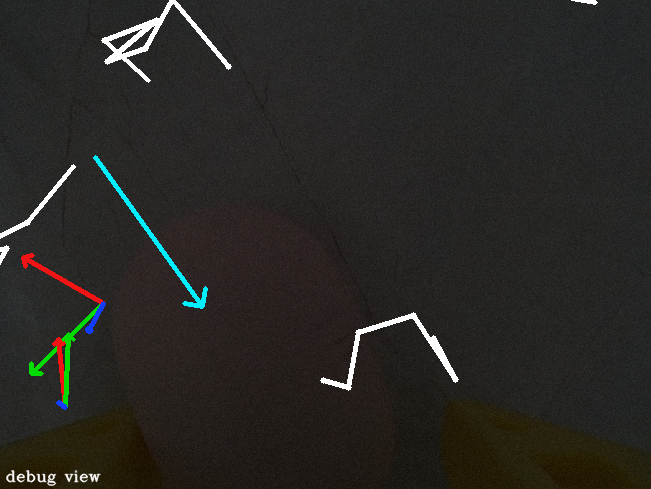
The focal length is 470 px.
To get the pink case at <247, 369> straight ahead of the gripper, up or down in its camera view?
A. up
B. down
A
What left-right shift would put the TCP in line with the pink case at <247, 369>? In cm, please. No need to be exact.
Left by 1 cm.
